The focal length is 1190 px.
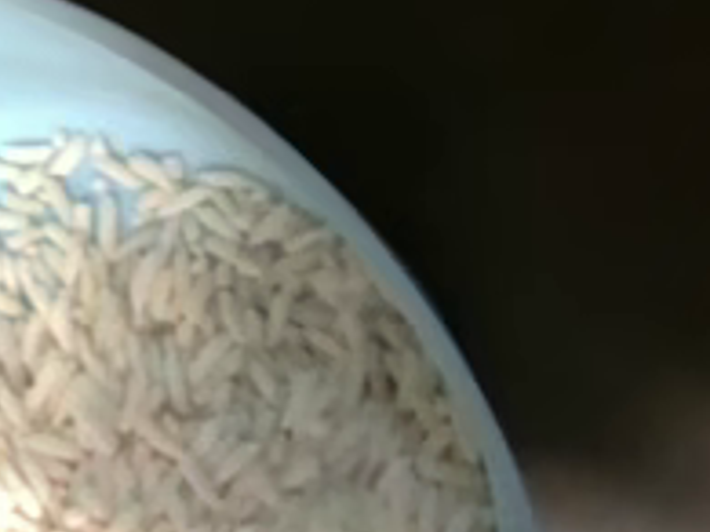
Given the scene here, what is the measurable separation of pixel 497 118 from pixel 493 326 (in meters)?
0.023

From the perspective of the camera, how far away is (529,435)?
0.130m

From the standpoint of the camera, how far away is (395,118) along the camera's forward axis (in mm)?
129

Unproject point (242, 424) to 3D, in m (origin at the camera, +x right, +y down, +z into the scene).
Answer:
(-0.012, 0.016, 0.123)

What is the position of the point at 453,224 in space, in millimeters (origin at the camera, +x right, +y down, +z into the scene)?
(11, -5, 129)

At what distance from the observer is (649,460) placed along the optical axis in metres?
0.127

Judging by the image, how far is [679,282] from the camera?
124mm

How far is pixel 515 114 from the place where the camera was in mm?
126

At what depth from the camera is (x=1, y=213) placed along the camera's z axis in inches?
5.01

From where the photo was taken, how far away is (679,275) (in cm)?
12.3

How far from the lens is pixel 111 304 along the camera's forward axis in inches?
4.94

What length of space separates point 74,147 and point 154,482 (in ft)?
0.118

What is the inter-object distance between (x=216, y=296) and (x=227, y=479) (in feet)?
0.062

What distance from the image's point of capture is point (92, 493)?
0.419 ft

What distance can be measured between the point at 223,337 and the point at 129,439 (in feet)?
0.050

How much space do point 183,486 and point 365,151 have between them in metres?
0.041

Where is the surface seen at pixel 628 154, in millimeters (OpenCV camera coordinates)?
(29, -12, 123)
